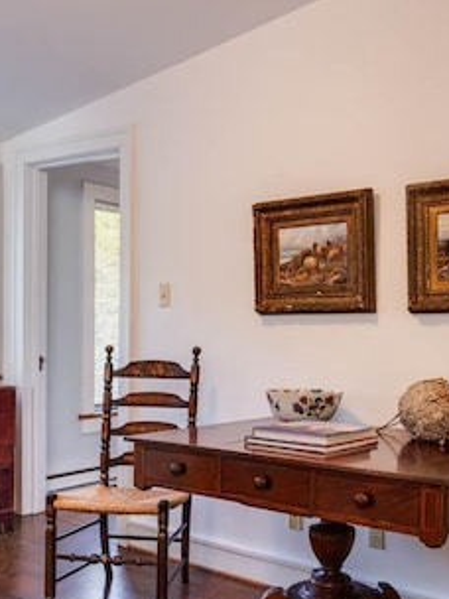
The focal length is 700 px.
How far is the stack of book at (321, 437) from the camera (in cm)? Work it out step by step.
Opposite edges: (245, 436), (378, 443)
Actual size ≈ 39.0 cm
Size in pixels = √((378 - 245)² + (443 - 436)²) = 133 px
Distance from the camera = focal length · actual size / size in pixels = 700 · 39.0 / 133 = 205.3 cm
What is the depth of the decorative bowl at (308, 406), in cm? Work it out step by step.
Opposite edges: (266, 399), (341, 400)
Actual size ≈ 27.2 cm
Size in pixels = √((341 - 266)² + (400 - 399)²) = 75 px
Distance from the camera = focal length · actual size / size in pixels = 700 · 27.2 / 75 = 253.9 cm
